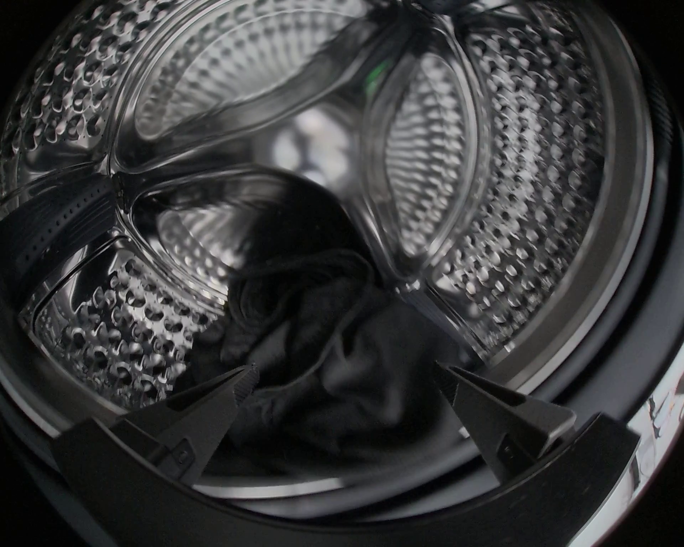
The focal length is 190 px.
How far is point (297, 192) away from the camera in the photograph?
6.94 inches

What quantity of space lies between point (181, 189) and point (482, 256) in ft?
1.277

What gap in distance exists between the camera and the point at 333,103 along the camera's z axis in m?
0.128

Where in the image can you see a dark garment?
(320, 341)

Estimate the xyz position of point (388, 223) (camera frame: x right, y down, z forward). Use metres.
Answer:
(0.059, -0.063, 0.226)

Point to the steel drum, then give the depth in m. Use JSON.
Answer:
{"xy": [499, 177], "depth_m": 0.195}

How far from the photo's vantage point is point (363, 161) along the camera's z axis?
0.167m

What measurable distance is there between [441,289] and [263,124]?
12.41 inches

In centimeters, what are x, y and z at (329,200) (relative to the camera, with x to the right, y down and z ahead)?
(-1.3, -7.6, 18.5)

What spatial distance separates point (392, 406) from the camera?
0.090 m

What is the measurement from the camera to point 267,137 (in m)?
0.136

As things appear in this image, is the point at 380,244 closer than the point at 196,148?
No

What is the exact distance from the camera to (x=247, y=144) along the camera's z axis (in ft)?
0.447

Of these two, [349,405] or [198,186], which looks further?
[198,186]

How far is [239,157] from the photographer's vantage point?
14.3 cm

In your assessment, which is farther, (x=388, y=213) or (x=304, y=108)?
(x=388, y=213)

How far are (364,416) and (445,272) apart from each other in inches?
9.97

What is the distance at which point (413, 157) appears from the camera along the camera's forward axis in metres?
0.191

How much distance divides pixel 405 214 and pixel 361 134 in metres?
0.120
